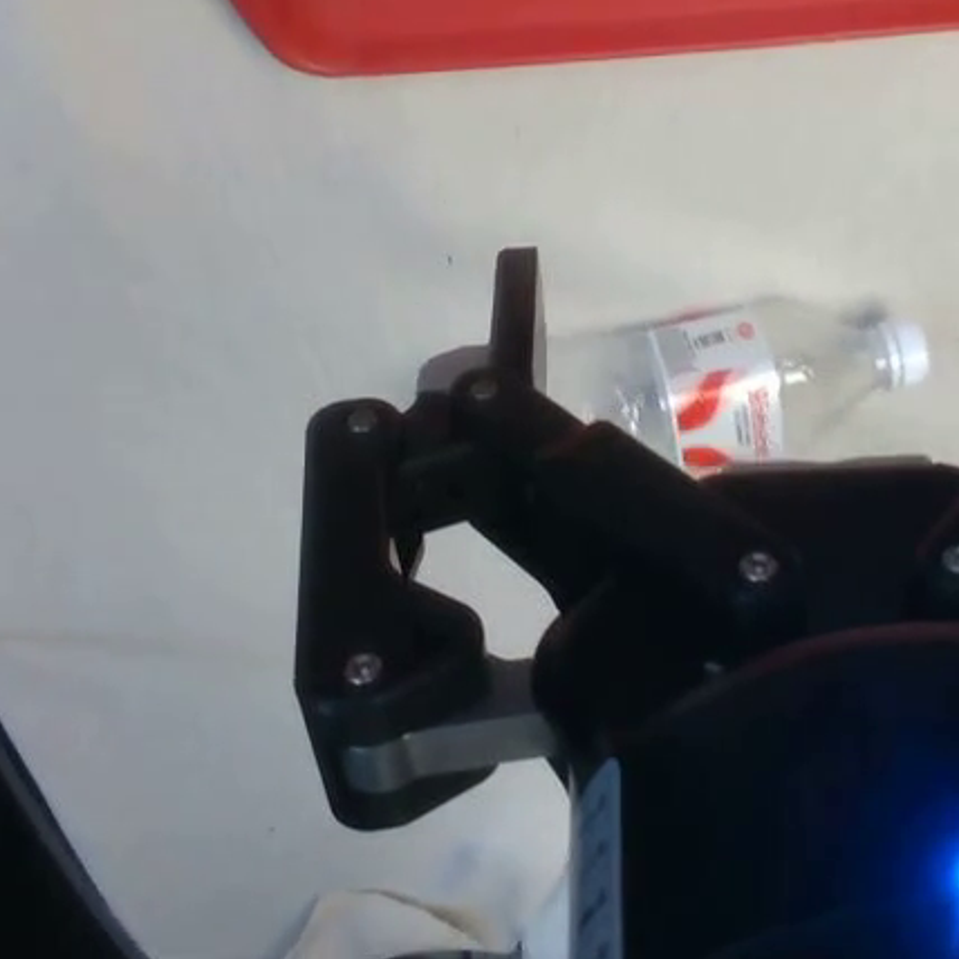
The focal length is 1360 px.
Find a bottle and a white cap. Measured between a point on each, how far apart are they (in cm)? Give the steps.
Bottle: at (747, 384), depth ≈ 58.7 cm
White cap: at (906, 346), depth ≈ 60.7 cm
Difference across the image ≈ 7.5 cm
Depth difference = 60.7 - 58.7 = 2.0 cm
Distance = √(difference across the image² + depth difference²) = √(7.5² + 2.0²) = 7.8 cm
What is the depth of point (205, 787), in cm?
82.7
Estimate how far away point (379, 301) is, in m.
0.597
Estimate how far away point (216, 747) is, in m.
0.801
